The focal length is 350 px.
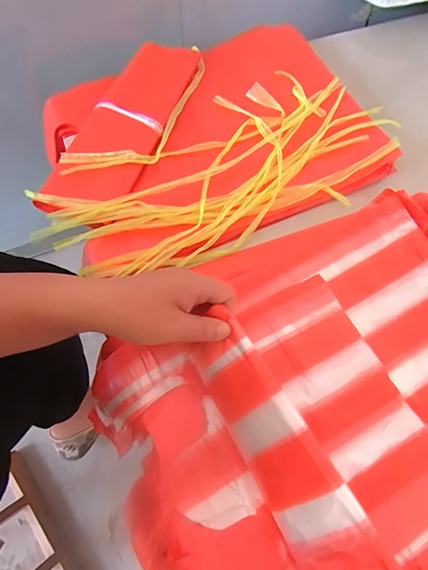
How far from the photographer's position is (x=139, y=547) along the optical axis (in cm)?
31.9

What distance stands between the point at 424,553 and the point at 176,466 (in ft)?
0.762

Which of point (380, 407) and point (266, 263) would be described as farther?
point (266, 263)

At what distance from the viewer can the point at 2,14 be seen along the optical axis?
2.448 feet

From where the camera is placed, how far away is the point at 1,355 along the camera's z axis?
30.5 centimetres

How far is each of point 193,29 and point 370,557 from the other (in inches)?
33.56

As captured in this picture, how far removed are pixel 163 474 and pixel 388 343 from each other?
0.278 metres

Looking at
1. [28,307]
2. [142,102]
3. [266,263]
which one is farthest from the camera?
[142,102]

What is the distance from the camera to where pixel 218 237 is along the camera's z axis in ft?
1.528

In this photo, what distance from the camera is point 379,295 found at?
0.413m

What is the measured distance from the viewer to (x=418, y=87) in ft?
2.391

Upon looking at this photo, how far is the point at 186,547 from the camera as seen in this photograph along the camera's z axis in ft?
1.012

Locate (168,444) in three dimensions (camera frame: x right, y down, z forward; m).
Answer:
(-0.046, 0.164, 0.356)

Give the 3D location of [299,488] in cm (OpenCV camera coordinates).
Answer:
(7.5, 17.8, 30.3)

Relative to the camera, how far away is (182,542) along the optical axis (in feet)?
1.014

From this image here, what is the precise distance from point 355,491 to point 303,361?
0.127m

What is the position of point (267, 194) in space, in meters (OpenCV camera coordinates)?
(0.075, -0.127, 0.487)

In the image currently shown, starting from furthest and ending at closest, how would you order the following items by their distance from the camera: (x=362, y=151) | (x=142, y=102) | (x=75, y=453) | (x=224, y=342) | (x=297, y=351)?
(x=75, y=453)
(x=142, y=102)
(x=362, y=151)
(x=297, y=351)
(x=224, y=342)

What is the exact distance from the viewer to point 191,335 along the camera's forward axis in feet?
0.982

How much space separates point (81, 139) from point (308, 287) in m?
0.412

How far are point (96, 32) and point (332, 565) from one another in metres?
1.014

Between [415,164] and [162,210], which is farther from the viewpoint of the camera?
[415,164]

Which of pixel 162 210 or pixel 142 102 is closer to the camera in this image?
pixel 162 210
